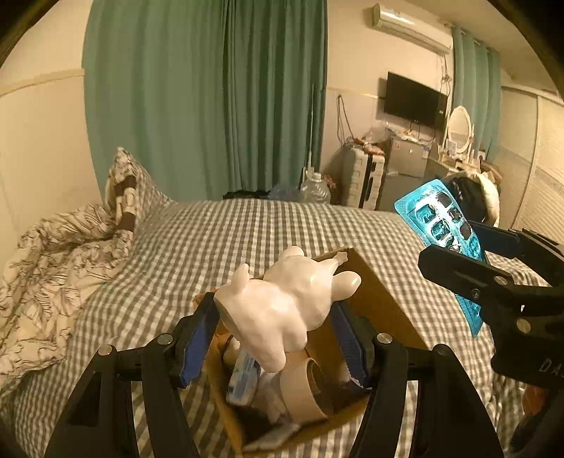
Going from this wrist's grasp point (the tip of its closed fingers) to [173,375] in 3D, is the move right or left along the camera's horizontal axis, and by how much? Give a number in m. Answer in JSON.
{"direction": "left", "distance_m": 0.033}

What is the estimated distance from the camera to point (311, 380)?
196 millimetres

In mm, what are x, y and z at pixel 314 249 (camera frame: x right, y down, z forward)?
(82, 17, 436)

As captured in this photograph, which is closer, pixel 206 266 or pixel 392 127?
pixel 206 266

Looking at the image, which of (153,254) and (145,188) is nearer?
(153,254)

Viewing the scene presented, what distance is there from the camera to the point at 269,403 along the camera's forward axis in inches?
6.99

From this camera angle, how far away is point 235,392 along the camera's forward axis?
161 mm

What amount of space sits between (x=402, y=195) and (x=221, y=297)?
2011 millimetres

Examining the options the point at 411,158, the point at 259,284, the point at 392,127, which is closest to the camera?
the point at 259,284

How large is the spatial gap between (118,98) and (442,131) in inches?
102.03

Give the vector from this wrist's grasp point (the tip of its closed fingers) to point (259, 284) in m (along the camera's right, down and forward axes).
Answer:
(-0.006, -0.016, -0.036)

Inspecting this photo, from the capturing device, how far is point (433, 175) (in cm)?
157.1

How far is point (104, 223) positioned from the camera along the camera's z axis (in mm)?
399

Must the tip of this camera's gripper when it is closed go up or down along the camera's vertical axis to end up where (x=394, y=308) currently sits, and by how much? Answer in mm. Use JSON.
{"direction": "down", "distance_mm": 45}

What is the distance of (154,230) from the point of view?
493mm

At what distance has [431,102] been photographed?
1367 mm

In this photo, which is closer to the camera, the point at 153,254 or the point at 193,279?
the point at 193,279

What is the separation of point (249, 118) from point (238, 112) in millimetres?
127

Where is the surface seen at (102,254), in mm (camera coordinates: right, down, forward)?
(-342, 26, 334)

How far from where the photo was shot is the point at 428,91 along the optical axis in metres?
1.30

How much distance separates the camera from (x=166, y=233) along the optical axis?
18.88 inches

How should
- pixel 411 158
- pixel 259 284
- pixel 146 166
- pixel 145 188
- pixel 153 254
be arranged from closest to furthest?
pixel 259 284
pixel 153 254
pixel 145 188
pixel 146 166
pixel 411 158

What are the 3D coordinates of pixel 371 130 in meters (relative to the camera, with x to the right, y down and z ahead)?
(0.924, -1.052, 1.716)

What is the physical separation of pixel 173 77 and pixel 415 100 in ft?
6.70

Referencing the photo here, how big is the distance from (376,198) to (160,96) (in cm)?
173.1

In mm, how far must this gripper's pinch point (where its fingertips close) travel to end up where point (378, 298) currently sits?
181

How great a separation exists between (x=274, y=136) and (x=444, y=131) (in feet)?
5.90
